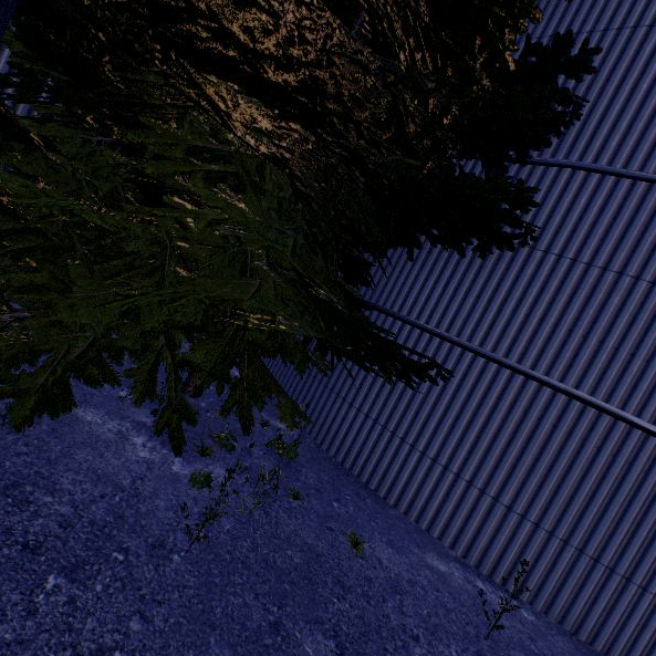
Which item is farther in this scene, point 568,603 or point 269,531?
point 568,603

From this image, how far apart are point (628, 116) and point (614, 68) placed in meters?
0.87

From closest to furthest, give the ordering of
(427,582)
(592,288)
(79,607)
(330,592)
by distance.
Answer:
(79,607) → (330,592) → (427,582) → (592,288)

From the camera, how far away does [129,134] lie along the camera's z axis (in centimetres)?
340

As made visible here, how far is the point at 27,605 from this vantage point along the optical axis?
1939mm

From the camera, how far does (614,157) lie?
525cm

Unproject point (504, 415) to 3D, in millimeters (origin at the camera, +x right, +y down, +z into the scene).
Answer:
(2558, 1273, 5212)

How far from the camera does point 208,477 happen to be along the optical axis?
3.67m

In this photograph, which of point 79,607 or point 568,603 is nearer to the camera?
point 79,607

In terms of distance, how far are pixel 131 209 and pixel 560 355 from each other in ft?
20.3

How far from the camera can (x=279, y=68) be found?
259 cm

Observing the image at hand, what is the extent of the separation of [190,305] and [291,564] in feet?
10.5

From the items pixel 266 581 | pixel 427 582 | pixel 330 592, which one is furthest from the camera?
pixel 427 582

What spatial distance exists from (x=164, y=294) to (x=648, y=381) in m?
5.95

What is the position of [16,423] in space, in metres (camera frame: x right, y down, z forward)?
(-2.45, 0.75, 2.69)

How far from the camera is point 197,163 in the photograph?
12.1 ft

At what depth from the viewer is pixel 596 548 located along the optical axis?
4639 millimetres

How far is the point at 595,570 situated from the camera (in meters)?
4.61

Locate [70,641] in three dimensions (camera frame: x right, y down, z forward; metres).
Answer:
(-1.43, 1.73, 1.88)

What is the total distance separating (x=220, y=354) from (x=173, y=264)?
140cm

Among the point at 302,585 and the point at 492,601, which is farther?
the point at 492,601

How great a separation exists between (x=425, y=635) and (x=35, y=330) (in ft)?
15.2

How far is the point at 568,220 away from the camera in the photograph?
5.35m
